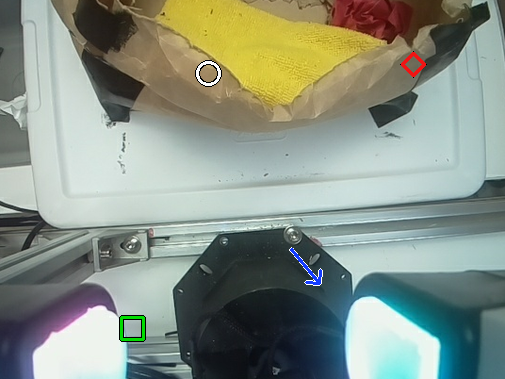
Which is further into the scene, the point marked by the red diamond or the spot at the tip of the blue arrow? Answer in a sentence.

The spot at the tip of the blue arrow is the more distant one.

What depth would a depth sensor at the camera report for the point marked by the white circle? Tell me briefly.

Looks like 15 centimeters.

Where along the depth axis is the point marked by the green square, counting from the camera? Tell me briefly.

Around 27 centimeters.

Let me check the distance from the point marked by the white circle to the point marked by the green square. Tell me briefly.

roughly 24 centimeters

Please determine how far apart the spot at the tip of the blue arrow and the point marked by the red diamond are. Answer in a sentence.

The distance is about 18 centimeters.

